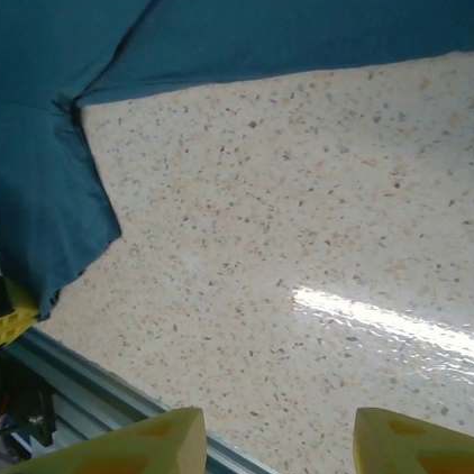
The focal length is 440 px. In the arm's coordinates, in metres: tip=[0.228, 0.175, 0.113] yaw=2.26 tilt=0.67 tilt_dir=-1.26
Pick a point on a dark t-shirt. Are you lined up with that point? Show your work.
Dark t-shirt: at (18, 160)
Spot straight below the gripper: (433, 302)
Offset right in the image ≈ -0.331 m
Offset up in the image ≈ 0.063 m
Image right, in the arm's axes = (cos(yaw), sin(yaw)) = (cos(2.26), sin(2.26)) = (-0.636, 0.772)
Image up, in the arm's axes = (-sin(yaw), cos(yaw)) = (-0.772, -0.636)
Move = offset right · image right + offset up · image up = -0.331 · (-0.636, 0.772) + 0.063 · (-0.772, -0.636) = (0.162, -0.296) m
New position = tip + move = (0.228, 0.175) + (0.162, -0.296) = (0.390, -0.121) m
Distance to move = √(0.162² + (-0.296)²) = 0.337 m
Lined up (within 0.02 m)? 0.337 ≥ 0.02, so no
